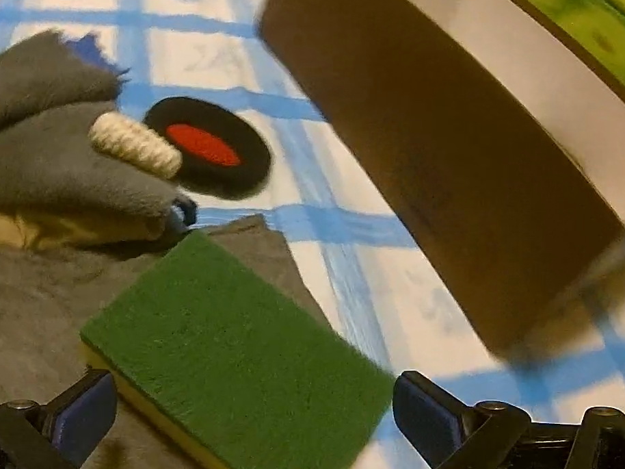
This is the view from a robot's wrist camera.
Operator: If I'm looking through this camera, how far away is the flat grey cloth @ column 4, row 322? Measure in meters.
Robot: 0.21
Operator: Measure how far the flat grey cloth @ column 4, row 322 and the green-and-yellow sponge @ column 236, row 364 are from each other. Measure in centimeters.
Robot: 11
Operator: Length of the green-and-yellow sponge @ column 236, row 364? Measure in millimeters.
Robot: 108
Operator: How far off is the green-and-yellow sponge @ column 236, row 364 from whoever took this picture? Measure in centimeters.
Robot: 19
